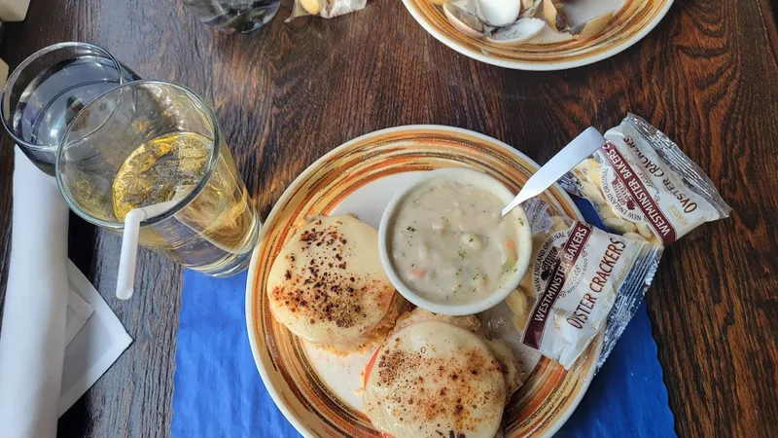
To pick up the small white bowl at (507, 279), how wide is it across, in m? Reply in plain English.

From the image, the width of the small white bowl at (507, 279) is estimated at 0.091 m.

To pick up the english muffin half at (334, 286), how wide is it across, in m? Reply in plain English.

From the image, the width of the english muffin half at (334, 286) is estimated at 0.086 m.

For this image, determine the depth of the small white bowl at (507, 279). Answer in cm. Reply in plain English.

Seen from the camera, the small white bowl at (507, 279) lies at a depth of 43.4 cm.

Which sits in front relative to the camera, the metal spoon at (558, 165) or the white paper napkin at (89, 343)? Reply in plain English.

For the metal spoon at (558, 165) versus the white paper napkin at (89, 343), closer to the camera is the metal spoon.

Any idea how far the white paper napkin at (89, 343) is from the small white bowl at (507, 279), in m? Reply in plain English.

The distance separating the white paper napkin at (89, 343) and the small white bowl at (507, 279) is roughly 0.284 m.

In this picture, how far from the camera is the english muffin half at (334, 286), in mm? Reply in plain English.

The camera is separated from the english muffin half at (334, 286) by 456 mm.

